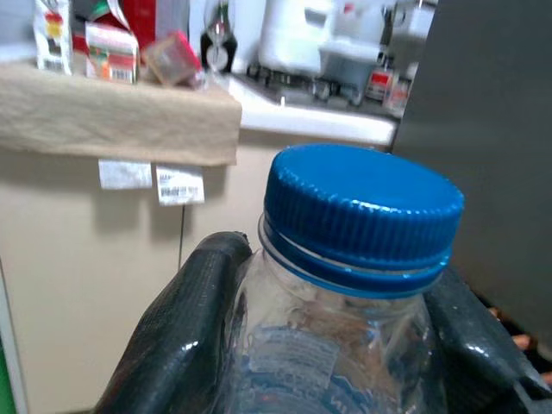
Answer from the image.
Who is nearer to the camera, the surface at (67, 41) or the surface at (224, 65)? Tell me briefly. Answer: It looks like the surface at (67, 41) is nearer.
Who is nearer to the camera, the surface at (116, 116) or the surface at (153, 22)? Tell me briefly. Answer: It looks like the surface at (116, 116) is nearer.
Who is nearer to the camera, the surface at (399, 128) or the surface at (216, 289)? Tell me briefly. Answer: It looks like the surface at (216, 289) is nearer.
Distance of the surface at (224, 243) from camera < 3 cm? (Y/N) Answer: N
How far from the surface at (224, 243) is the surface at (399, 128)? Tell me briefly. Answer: That's roughly 62.6 cm.
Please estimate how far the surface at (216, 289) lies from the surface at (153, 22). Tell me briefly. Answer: 86.4 cm
